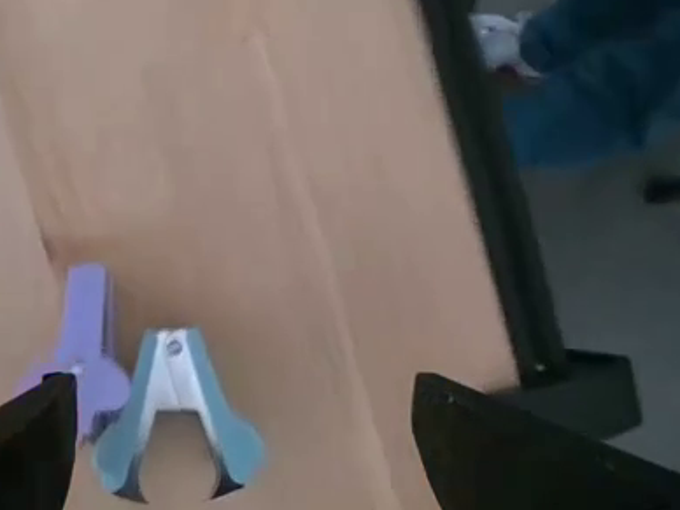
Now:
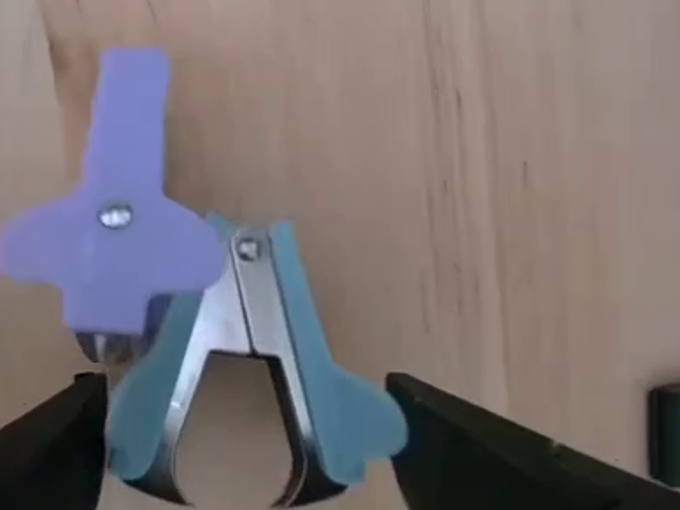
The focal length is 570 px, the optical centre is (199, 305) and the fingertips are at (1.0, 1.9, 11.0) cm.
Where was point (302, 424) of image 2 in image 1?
[215, 450]
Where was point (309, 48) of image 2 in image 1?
[201, 215]
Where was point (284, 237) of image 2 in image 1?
[195, 338]
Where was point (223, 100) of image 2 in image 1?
[152, 253]
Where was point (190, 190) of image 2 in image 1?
[140, 305]
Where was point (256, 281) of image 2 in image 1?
[180, 366]
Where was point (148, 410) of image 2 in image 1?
[115, 449]
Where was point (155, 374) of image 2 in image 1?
[117, 428]
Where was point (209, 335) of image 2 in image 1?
[155, 401]
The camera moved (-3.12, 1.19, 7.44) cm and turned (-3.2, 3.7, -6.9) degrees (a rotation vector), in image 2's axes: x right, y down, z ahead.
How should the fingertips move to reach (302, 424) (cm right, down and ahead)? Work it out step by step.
Match in image 1: (215, 450)
Lens distortion: small
Without the rotation = (215, 450) rotated by (3.2, -3.7, 6.9) degrees = (163, 415)
Disparity in x = 163 - 302 = -139 px
Pixels from centre = 163 - 199 = -36 px
Depth = (focal length * move right - pixels from centre * move ahead) / disparity = (570 * (-3.12) - (-36) * 7.44) / (-139) = (-1778.4 - (-267.84)) / (-139) = -1510.56 / (-139) = 10.9 cm
Right of the camera = (x - centre x) * depth / focal length = (302 - 199) * 10.9 / 570 = 2.0 cm
Down from the camera = (y - centre y) * depth / focal length = (424 - 305) * 10.9 / 570 = 2.3 cm
From the fingertips = (right, down, depth) - fingertips = (2.0, 2.3, 10.9) - (1.0, 1.9, 11.0) = (1.0, 0.4, -0.1) cm
If I closed now, would that point be between the fingertips? yes
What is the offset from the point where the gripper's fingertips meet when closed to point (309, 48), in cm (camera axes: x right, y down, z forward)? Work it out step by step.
Match in image 1: (201, 215)
Lens distortion: small
Without the rotation = (201, 215) rotated by (3.2, -3.7, 6.9) degrees = (177, 181)
Disparity in y = 181 - 48 = 133 px
Pixels from centre = 181 - 305 = -124 px
Depth = (focal length * move down - pixels from centre * move ahead) / disparity = (570 * 1.19 - (-124) * 7.44) / 133 = (678.3 - (-922.56)) / 133 = 1600.86 / 133 = 12.0 cm
Right of the camera = (x - centre x) * depth / focal length = (309 - 199) * 12.0 / 570 = 2.3 cm
Down from the camera = (y - centre y) * depth / focal length = (48 - 305) * 12.0 / 570 = -5.4 cm
From the fingertips = (right, down, depth) - fingertips = (2.3, -5.4, 12.0) - (1.0, 1.9, 11.0) = (1.3, -7.3, 1.0) cm
If I closed now, would that point be between the fingertips? no
